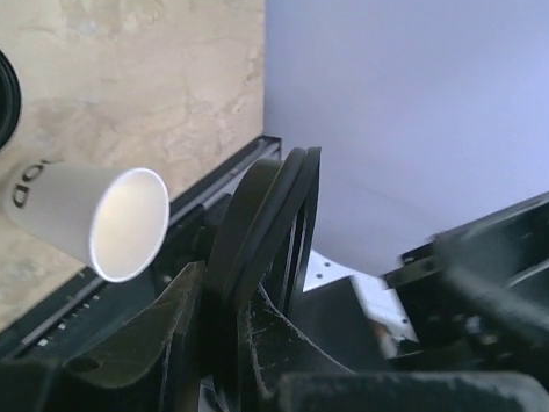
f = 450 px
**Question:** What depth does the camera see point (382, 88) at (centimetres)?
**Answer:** 73.3

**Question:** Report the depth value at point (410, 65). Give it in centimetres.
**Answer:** 70.0

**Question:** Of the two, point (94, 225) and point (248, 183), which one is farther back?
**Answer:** point (94, 225)

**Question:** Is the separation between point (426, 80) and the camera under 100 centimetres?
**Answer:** yes

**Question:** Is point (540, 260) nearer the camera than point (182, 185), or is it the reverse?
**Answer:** point (540, 260)

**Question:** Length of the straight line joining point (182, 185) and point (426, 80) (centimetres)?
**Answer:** 40.5

